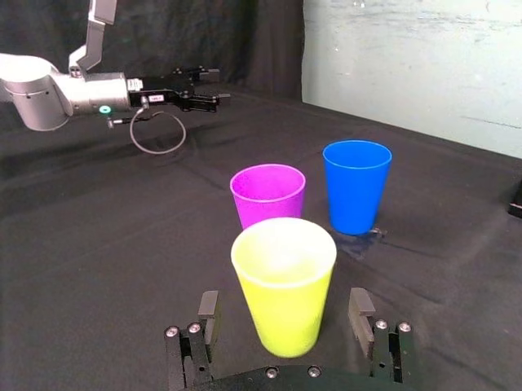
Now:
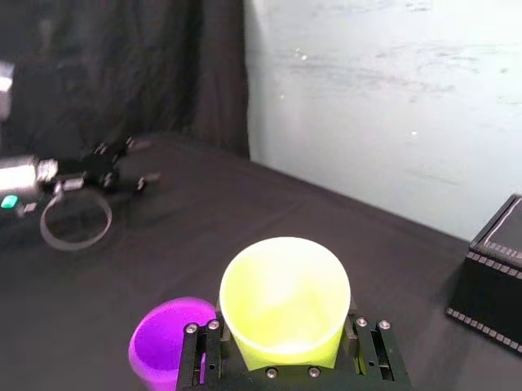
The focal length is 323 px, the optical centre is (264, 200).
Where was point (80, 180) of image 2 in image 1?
[161, 96]
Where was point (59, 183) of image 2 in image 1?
[144, 96]
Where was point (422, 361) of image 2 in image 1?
[481, 239]
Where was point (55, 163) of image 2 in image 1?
[140, 80]
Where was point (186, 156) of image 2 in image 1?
[244, 100]
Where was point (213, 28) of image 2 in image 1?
out of view
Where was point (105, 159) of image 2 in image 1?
[182, 79]
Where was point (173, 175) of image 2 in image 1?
[233, 113]
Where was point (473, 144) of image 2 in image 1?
out of view
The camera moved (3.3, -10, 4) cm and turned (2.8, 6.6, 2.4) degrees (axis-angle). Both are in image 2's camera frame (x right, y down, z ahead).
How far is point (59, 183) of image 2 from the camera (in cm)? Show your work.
In image 1: (144, 96)
Lens distortion: small
Corrected for the turn = (144, 96) rotated by (-2.8, -6.6, -2.4) degrees = (98, 114)
Shift in y = 114 − 183 = -69 px
Pixels from centre = 114 − 200 = -86 px
Depth = (focal length × move down − pixels from centre × move ahead) ÷ shift = (323 × (-10) − (-86) × 4) ÷ (-69) = (-3230 − (-344)) ÷ (-69) = -2886 ÷ (-69) = 41.8 cm
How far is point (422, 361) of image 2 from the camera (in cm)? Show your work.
In image 1: (481, 239)
Lens distortion: small
Corrected for the turn = (481, 239) rotated by (-2.8, -6.6, -2.4) degrees = (433, 244)
Shift in y = 244 − 361 = -117 px
Pixels from centre = 244 − 200 = 44 px
Depth = (focal length × move down − pixels from centre × move ahead) ÷ shift = (323 × (-10) − 44 × 4) ÷ (-117) = (-3230 − 176) ÷ (-117) = -3406 ÷ (-117) = 29.1 cm
